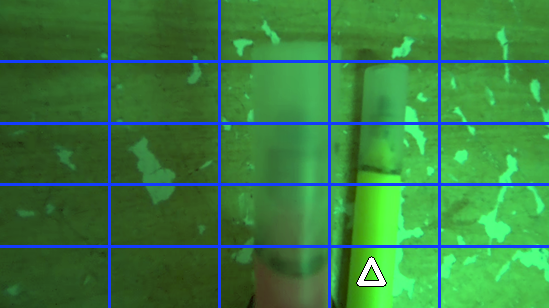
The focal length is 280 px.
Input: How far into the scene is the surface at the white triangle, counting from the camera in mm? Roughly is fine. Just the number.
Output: 98
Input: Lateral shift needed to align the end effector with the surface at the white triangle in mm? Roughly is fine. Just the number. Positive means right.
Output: 31
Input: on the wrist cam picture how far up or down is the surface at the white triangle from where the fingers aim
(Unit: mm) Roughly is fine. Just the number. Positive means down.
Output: -7
